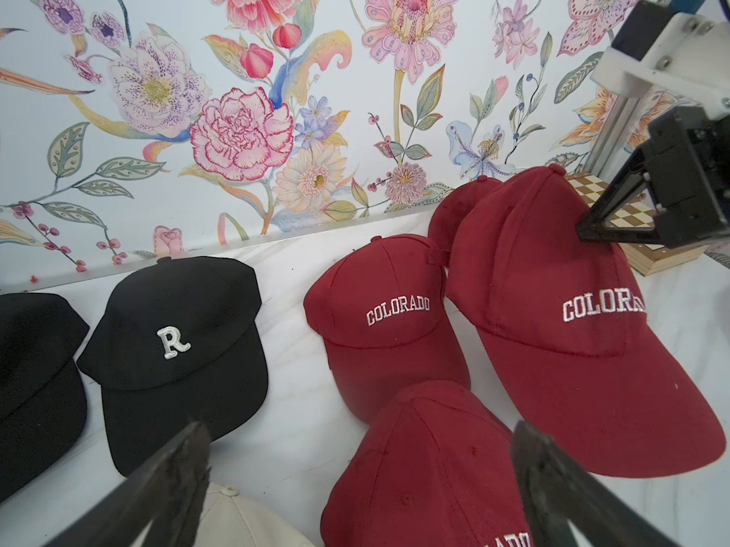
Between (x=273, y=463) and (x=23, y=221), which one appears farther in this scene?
(x=23, y=221)

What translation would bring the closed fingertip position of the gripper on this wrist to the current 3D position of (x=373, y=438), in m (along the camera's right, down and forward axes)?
(0.007, 0.075, 0.151)

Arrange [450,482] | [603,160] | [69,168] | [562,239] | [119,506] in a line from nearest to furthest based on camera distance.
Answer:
[119,506] < [450,482] < [562,239] < [69,168] < [603,160]

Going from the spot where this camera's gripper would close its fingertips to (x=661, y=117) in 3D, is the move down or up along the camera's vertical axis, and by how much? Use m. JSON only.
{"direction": "up", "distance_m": 0.126}

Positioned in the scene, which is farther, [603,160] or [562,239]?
[603,160]

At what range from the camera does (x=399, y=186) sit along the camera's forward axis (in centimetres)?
61.0

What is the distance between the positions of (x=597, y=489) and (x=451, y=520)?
17.3 cm

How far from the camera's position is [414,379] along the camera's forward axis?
1.103ft

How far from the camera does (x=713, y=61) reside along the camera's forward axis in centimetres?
17.0

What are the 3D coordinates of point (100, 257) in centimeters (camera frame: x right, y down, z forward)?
(-44.4, -2.6, 50.7)

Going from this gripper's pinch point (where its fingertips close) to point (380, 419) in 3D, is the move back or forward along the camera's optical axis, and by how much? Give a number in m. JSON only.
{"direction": "forward", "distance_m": 0.165}

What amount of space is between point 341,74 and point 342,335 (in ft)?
1.196

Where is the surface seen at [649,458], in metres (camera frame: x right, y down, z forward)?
(0.190, 0.116, 0.210)

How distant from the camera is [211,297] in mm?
351

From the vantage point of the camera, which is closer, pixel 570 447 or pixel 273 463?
pixel 570 447

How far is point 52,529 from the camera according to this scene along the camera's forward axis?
0.270m

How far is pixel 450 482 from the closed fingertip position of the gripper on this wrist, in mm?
162

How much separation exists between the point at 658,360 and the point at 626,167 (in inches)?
5.35

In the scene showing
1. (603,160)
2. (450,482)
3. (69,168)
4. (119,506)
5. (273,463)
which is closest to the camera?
(119,506)

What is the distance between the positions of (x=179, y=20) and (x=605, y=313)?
0.537 meters

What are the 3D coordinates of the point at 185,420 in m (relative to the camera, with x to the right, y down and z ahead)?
(-0.181, 0.138, 0.311)

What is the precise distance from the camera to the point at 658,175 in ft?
0.548

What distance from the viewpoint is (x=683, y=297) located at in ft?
1.488

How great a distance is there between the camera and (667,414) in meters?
0.216

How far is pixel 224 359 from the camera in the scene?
0.357 meters

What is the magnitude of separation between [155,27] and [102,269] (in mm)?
368

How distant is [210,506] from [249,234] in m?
0.427
